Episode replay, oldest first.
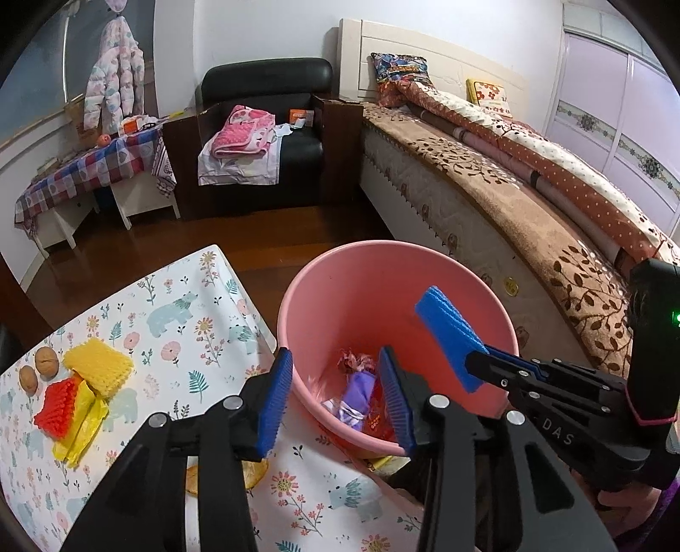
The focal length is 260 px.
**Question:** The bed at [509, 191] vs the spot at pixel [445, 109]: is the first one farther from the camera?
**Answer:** no

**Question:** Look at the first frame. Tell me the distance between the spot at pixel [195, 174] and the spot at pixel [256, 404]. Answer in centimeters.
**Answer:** 125.0 cm

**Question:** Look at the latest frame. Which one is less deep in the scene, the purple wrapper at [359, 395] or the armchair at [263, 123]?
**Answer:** the purple wrapper

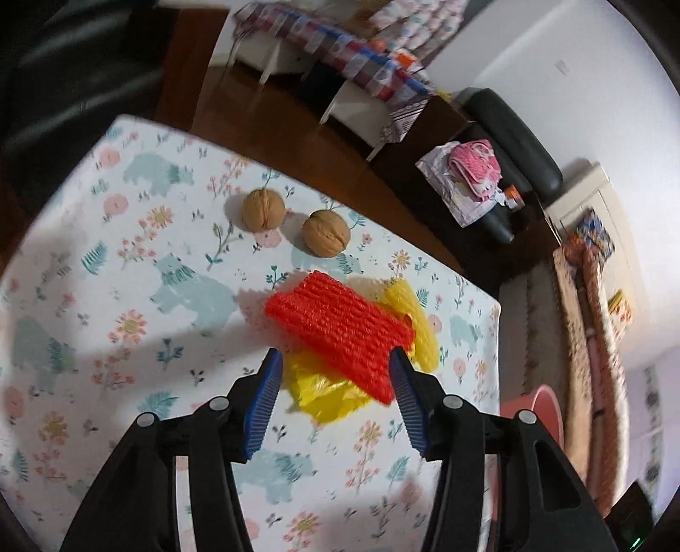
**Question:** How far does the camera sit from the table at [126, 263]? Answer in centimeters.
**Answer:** 13.3 cm

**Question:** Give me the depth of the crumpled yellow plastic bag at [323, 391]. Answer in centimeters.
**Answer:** 15.1 cm

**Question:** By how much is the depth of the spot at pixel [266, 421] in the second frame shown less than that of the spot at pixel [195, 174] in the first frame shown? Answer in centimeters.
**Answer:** 91.2 cm

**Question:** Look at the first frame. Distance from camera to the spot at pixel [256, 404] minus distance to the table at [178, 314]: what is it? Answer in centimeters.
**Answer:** -16.5 cm

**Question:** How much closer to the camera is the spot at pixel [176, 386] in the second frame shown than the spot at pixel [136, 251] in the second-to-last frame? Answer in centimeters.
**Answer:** 90.0 cm

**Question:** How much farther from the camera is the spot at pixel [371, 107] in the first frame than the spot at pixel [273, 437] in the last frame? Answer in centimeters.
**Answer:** 103.7 cm

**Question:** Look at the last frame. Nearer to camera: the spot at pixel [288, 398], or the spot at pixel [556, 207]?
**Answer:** the spot at pixel [288, 398]

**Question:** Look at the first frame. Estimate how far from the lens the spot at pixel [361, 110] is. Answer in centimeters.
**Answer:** 95.8 cm

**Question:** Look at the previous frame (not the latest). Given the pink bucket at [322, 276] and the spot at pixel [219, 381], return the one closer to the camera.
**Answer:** the spot at pixel [219, 381]

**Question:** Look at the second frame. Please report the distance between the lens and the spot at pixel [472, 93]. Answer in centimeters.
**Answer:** 114.5 cm

